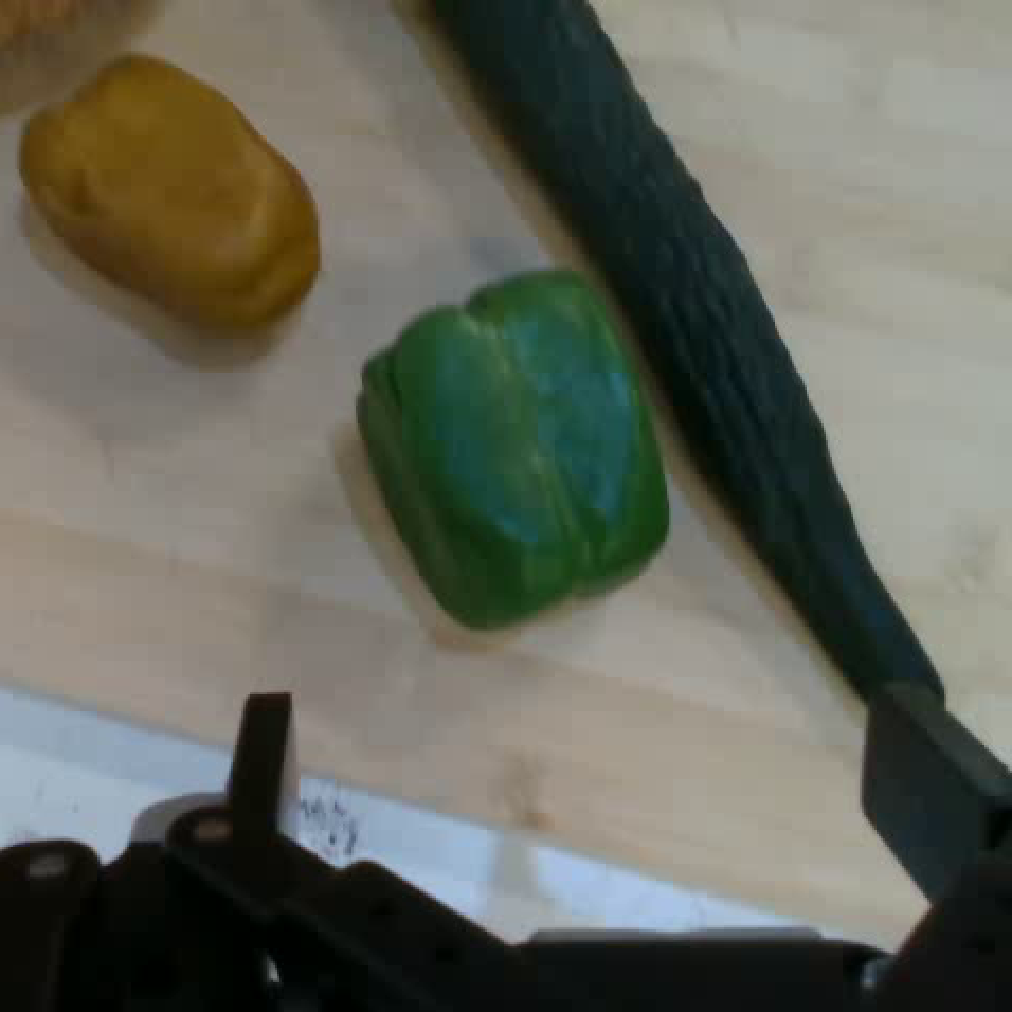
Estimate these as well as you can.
What's the yellow vegetable's width in cm?

5.8

how long is the yellow vegetable
Measure in cm.

8.3

What's the distance to the yellow vegetable from the camera position in cm?

34.8

